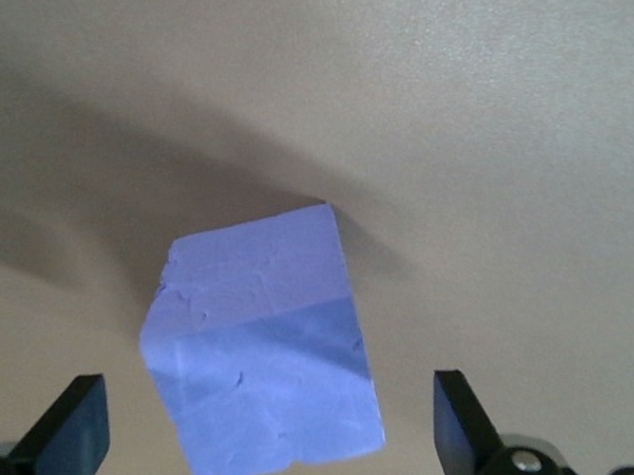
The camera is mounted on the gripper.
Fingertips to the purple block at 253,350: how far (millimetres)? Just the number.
19
